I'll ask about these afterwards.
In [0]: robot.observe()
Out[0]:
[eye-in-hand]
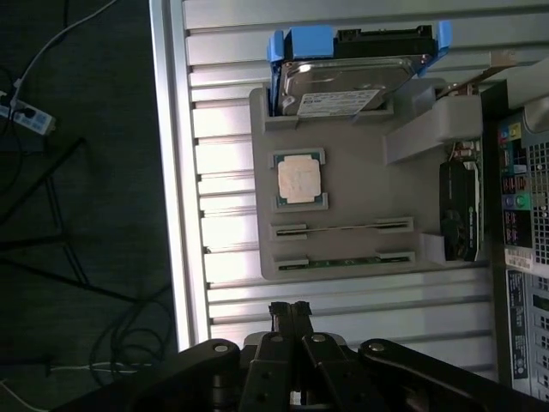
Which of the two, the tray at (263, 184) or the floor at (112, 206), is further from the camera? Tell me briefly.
The farther one is the floor.
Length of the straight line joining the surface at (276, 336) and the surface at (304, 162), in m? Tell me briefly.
About 0.258m apart.
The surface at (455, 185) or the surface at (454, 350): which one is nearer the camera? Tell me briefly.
I'd say the surface at (455, 185).
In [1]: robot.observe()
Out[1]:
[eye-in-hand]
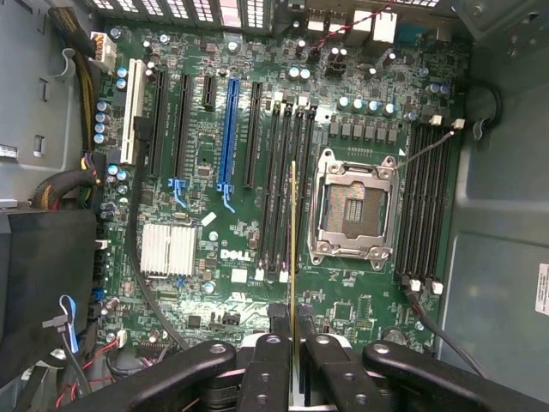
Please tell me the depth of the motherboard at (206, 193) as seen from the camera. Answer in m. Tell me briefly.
Maybe 0.297m.
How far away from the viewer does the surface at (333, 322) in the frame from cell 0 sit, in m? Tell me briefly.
The depth is 0.377m.
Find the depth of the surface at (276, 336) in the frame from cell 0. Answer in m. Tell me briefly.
The depth is 0.111m.
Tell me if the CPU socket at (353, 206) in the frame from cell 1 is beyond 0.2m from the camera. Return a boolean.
true
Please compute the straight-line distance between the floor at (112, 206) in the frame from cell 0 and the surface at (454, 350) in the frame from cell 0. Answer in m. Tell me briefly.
Approximately 1.129m.
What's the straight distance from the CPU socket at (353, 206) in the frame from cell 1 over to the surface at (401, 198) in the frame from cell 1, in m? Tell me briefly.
About 0.045m.
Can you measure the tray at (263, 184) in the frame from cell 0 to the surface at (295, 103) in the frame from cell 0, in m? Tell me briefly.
Somewhere around 0.104m.
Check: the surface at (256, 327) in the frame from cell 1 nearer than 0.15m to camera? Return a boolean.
false
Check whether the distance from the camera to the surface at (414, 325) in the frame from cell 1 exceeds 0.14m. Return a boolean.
true
